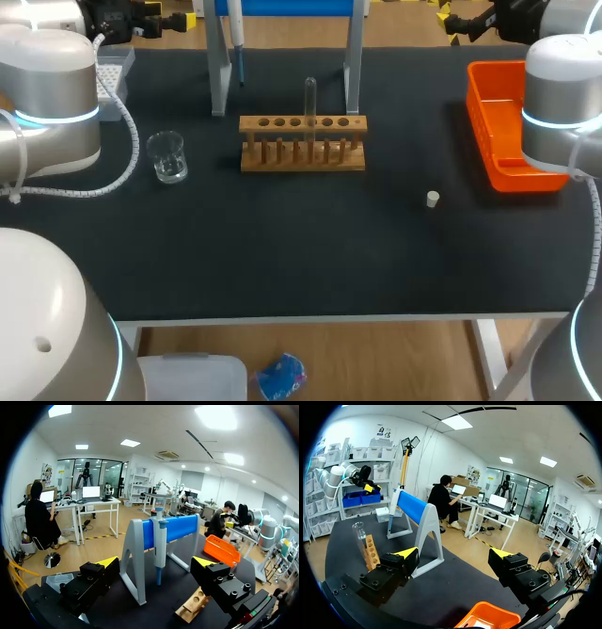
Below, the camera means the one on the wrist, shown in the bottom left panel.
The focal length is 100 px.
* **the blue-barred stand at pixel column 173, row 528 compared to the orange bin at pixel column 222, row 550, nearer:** The blue-barred stand
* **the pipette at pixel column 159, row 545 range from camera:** 0.22m
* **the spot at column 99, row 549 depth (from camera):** 1.47m
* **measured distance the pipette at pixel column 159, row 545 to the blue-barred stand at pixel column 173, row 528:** 0.09m
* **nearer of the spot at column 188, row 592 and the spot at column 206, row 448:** The spot at column 188, row 592
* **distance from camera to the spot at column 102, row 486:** 4.81m
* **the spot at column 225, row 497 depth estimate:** 4.04m
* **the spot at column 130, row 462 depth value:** 4.10m
